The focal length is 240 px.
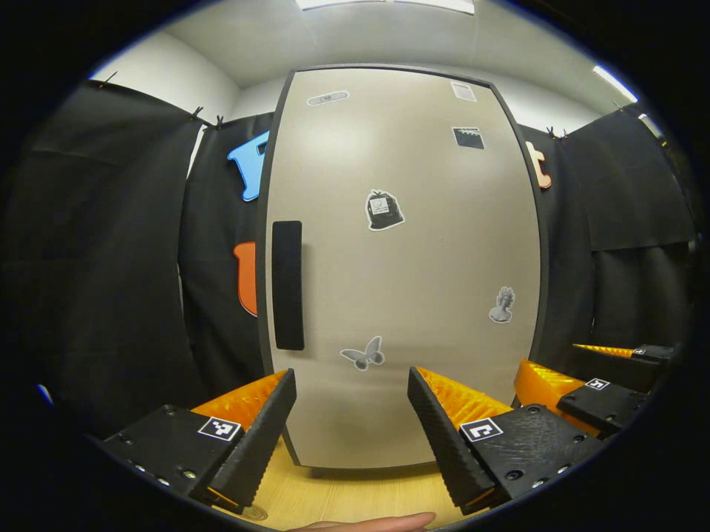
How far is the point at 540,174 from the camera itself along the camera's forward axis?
0.654 m

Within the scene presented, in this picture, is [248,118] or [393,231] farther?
[248,118]

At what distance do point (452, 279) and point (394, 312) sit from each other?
7.8cm

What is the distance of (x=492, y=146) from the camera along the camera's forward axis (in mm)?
240

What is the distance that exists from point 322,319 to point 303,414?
17.4 cm

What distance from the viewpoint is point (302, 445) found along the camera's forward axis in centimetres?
27.1

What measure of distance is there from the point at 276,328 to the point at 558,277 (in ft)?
3.201

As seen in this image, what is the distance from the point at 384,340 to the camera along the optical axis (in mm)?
256

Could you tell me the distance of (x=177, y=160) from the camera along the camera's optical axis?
27.35 inches

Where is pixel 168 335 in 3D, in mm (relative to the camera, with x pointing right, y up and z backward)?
(-733, -302, -672)

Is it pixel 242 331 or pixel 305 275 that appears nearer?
pixel 305 275

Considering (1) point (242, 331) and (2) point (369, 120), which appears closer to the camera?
(2) point (369, 120)

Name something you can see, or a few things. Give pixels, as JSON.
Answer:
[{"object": "wooden desk", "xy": [362, 499]}]

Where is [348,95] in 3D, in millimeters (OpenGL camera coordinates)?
(-11, 289, -266)

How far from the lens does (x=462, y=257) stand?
0.246 meters

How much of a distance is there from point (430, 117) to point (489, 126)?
89mm

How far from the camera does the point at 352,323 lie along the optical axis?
0.260 meters

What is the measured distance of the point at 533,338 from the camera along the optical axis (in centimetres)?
23.0
